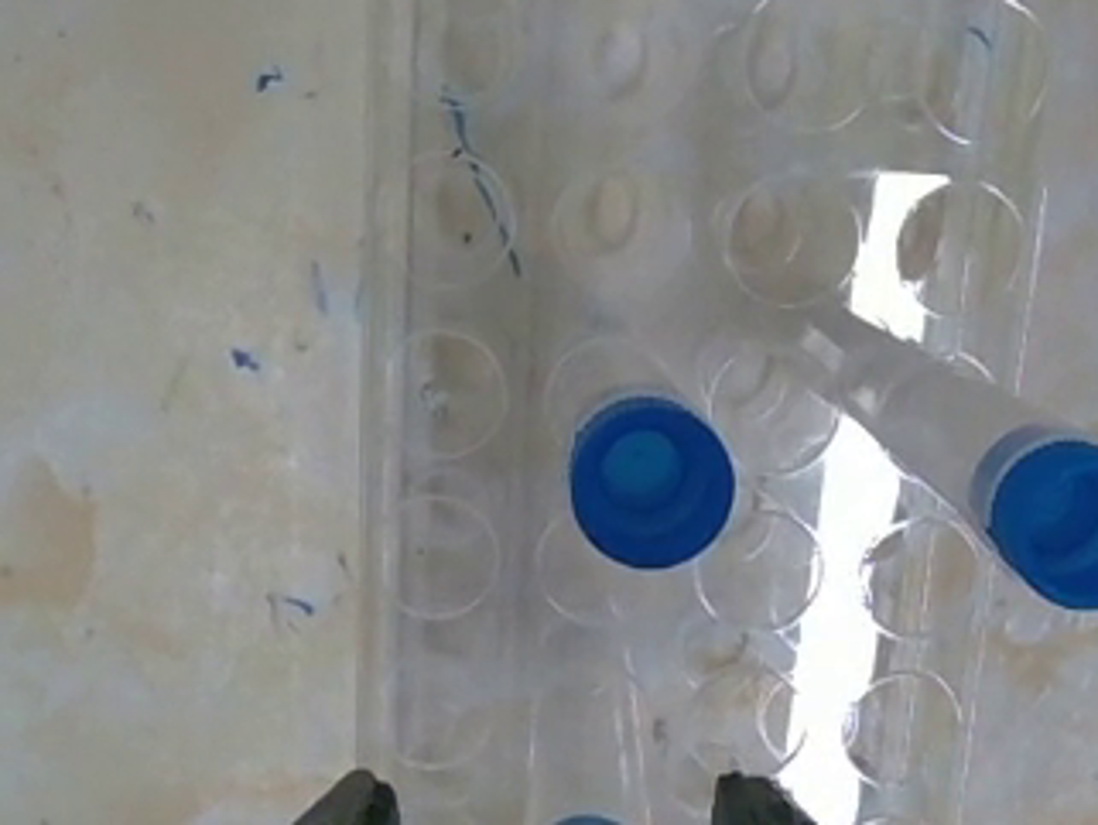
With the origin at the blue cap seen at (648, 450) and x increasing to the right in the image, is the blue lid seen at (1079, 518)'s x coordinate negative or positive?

positive

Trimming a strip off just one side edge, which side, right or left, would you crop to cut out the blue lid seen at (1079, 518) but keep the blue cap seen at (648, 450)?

right

